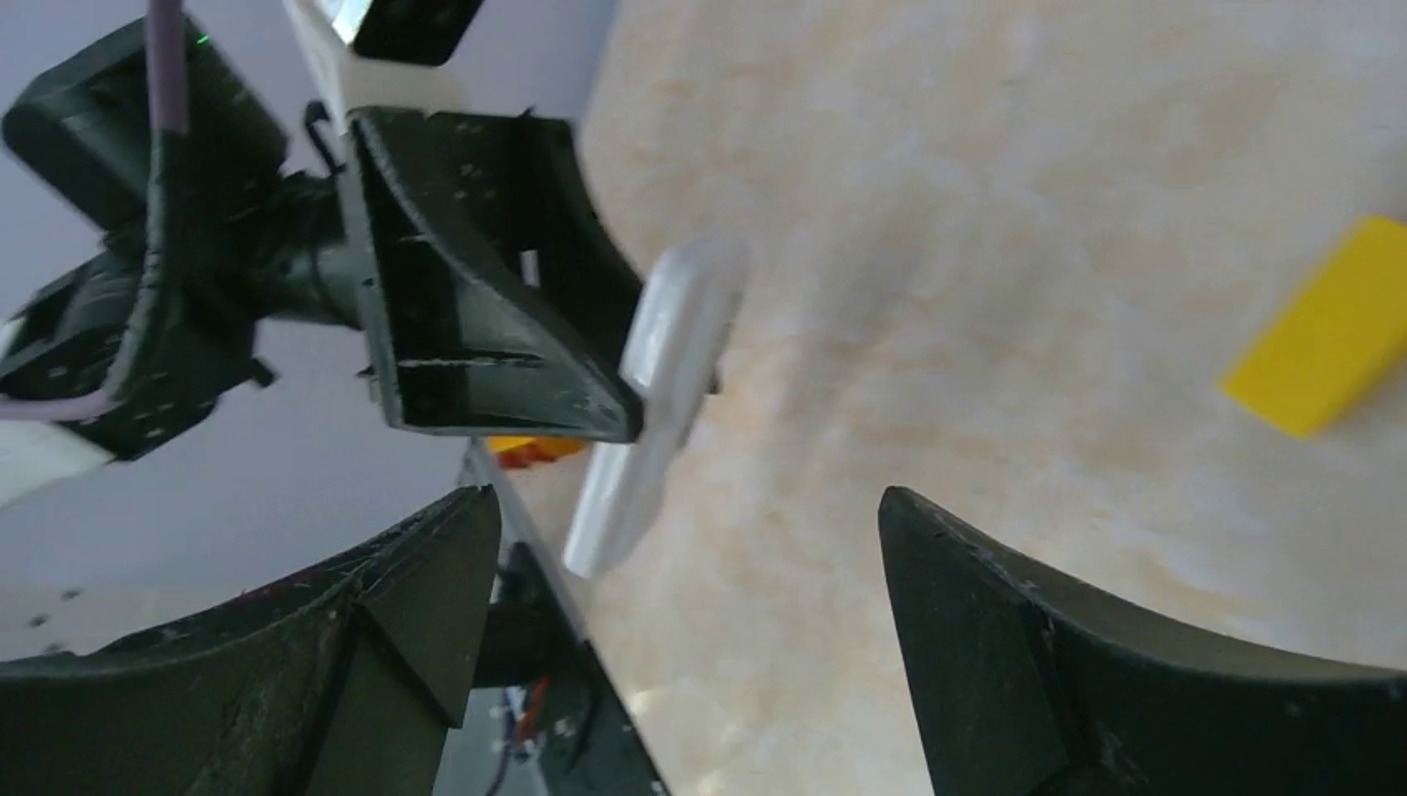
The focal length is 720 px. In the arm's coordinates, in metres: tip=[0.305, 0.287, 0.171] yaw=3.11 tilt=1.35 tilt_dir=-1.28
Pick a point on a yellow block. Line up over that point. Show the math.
Yellow block: at (1326, 352)
Where the gripper would land: (1079, 551)
Error right in the picture ≈ 0.080 m
Error up in the picture ≈ 0.042 m
Picture right, in the arm's axes = (cos(yaw), sin(yaw)) = (cos(3.11), sin(3.11)) = (-1.000, 0.032)
Picture up, in the arm's axes = (-sin(yaw), cos(yaw)) = (-0.032, -1.000)
Move = error right · picture right + error up · picture up = 0.080 · (-1.000, 0.032) + 0.042 · (-0.032, -1.000) = (-0.081, -0.039) m
Target = tip + move = (0.305, 0.287) + (-0.081, -0.039) = (0.224, 0.248) m
Length of the move = √((-0.081)² + (-0.039)²) = 0.090 m
Lined up to begin with (within 0.02 m)? 0.090 ≥ 0.02, so no
